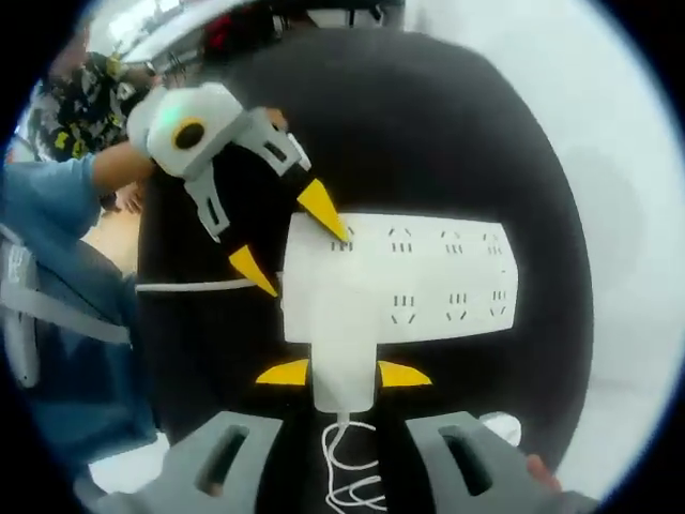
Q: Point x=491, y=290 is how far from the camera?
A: Maybe 16.7 cm.
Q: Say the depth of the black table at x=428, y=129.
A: I'd say 23.6 cm.
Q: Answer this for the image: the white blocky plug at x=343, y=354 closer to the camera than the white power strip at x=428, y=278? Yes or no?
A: Yes
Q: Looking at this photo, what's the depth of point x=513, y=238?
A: It's roughly 21.6 cm from the lens.
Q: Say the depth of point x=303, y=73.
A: Maybe 24.7 cm.
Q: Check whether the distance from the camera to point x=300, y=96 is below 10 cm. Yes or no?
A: No
